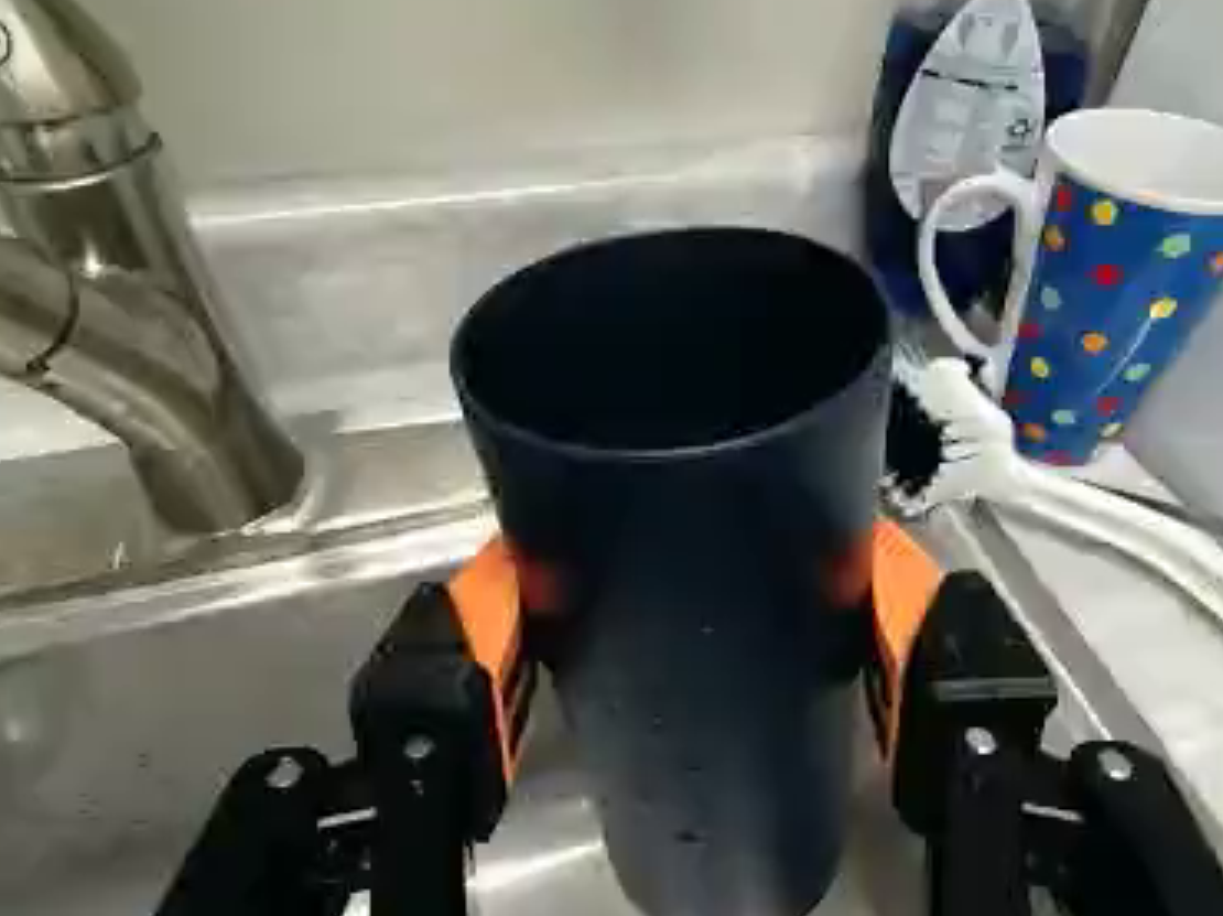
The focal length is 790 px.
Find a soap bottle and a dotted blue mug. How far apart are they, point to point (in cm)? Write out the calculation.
Soap bottle: at (996, 31), depth: about 32.3 cm
Dotted blue mug: at (1142, 206), depth: about 28.0 cm
Difference in the image plane: about 9.0 cm
Depth difference = 32.3 - 28.0 = 4.3 cm
Distance = sqrt(difference in the image plane^2 + depth difference^2) = sqrt(9.0^2 + 4.3^2) = 10.0 cm
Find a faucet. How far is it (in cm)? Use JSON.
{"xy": [90, 305], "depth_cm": 21.9}
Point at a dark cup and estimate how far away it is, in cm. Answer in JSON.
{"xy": [672, 395], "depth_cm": 18.6}
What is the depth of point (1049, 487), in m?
0.327
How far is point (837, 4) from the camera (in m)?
0.378
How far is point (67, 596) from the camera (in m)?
0.296
